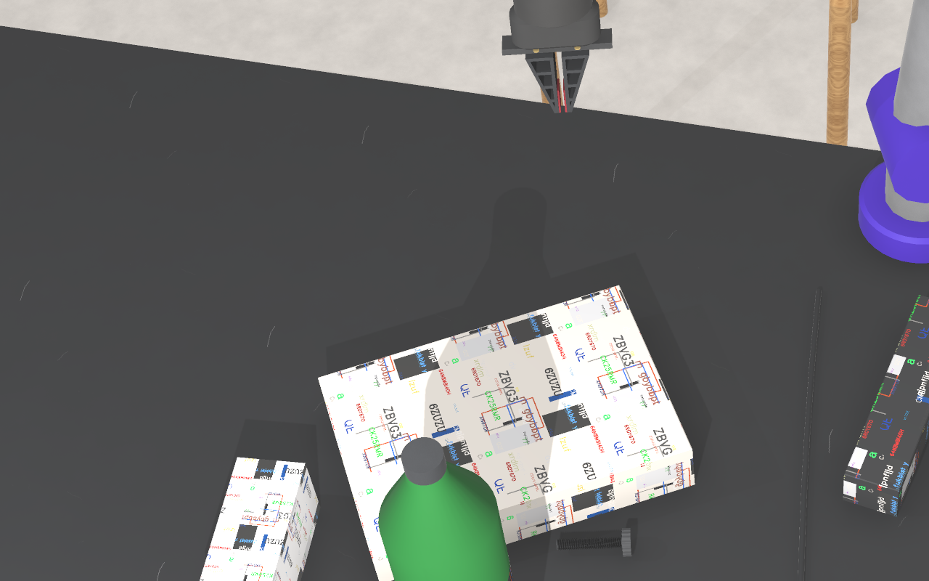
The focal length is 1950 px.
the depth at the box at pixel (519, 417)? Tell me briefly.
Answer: The camera is separated from the box at pixel (519, 417) by 1.68 metres.
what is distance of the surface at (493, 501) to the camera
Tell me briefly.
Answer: In this image, the depth of the surface at (493, 501) is roughly 1.41 metres.
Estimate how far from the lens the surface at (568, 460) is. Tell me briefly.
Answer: The estimated depth of the surface at (568, 460) from the camera is 1.64 metres.
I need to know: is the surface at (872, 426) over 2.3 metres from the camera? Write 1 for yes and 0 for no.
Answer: 0
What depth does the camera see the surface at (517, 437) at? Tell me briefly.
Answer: The camera sees the surface at (517, 437) at a depth of 1.67 metres.
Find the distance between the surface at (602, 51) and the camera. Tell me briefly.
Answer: In this image, the depth of the surface at (602, 51) is roughly 2.96 metres.
